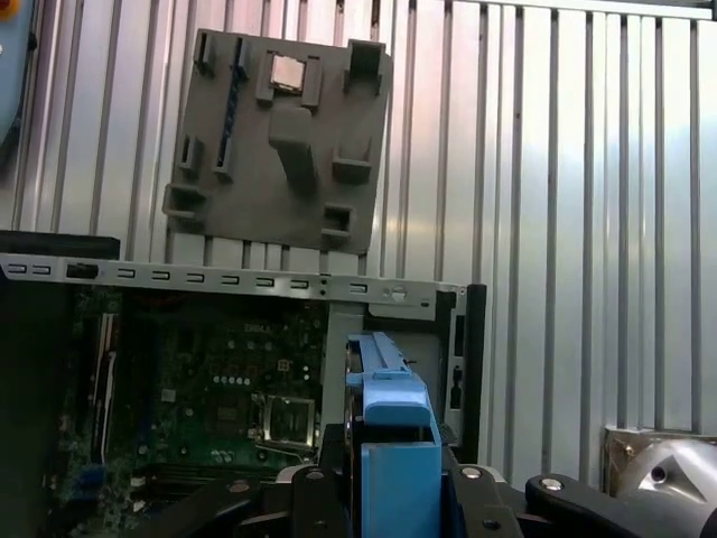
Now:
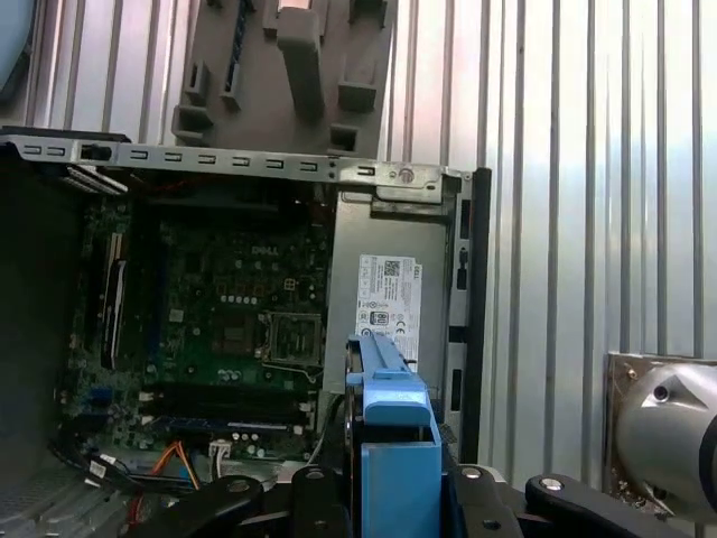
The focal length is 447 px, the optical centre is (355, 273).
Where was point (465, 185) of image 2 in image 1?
[459, 300]
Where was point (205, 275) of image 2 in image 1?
[198, 354]
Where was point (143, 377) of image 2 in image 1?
[135, 459]
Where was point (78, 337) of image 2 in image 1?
[69, 419]
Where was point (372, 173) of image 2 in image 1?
[364, 290]
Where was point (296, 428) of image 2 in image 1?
hidden
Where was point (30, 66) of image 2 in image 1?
[20, 137]
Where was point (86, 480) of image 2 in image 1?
out of view
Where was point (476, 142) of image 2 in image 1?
[473, 213]
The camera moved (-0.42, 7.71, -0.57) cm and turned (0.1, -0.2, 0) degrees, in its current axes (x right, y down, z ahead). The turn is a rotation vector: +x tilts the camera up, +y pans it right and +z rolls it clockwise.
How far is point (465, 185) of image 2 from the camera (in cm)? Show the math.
In image 1: (459, 300)
Lens distortion: small
With the camera's turn undone = (459, 300) rotated by (-0.1, 0.2, 0) degrees = (461, 301)
Shift in y = 301 - 185 = 116 px
Pixels from centre = 301 - 273 = 28 px
Depth = (focal length · move down - pixels from centre · move ahead) / shift = (447 · 7.71 - 28 · (-0.57)) / 116 = (3446.37 - (-15.96)) / 116 = 3462.33 / 116 = 29.8 cm
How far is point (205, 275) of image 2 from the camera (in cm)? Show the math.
In image 1: (198, 354)
Lens distortion: small
With the camera's turn undone = (198, 354) rotated by (-0.1, 0.2, 0) degrees = (200, 355)
Shift in y = 355 - 275 = 80 px
Pixels from centre = 355 - 273 = 82 px
Depth = (focal length · move down - pixels from centre · move ahead) / shift = (447 · 7.71 - 82 · (-0.57)) / 80 = (3446.37 - (-46.74)) / 80 = 3493.11 / 80 = 43.7 cm
